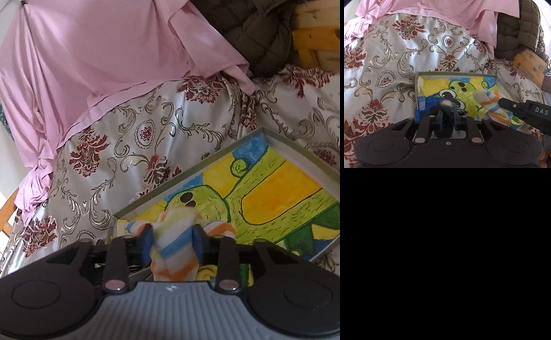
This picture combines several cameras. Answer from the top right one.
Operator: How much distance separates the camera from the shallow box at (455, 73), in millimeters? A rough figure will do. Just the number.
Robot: 338
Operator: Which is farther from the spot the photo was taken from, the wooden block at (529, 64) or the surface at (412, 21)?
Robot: wooden block at (529, 64)
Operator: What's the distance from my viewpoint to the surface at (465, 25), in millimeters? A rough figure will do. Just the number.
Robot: 635
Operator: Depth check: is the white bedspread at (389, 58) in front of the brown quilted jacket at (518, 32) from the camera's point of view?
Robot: Yep
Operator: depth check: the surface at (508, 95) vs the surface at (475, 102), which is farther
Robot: surface at (508, 95)
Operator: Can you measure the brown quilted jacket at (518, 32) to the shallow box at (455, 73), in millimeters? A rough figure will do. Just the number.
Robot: 545
